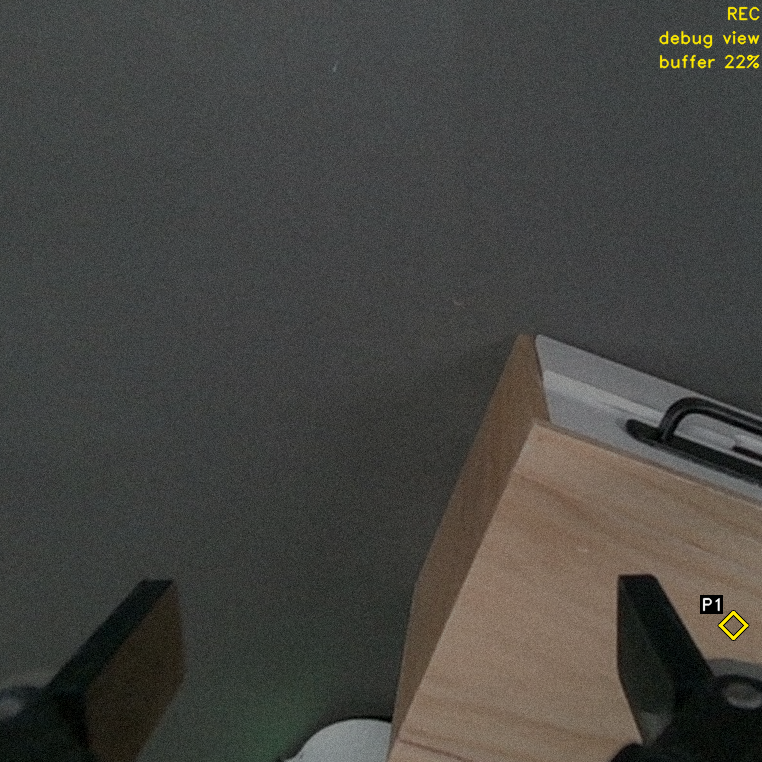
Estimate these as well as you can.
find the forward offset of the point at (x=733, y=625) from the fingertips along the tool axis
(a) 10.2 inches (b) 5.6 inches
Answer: a
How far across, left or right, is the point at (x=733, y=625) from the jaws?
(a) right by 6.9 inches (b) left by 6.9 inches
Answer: a
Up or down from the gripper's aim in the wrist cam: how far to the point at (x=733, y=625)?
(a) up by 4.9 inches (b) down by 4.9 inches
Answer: b
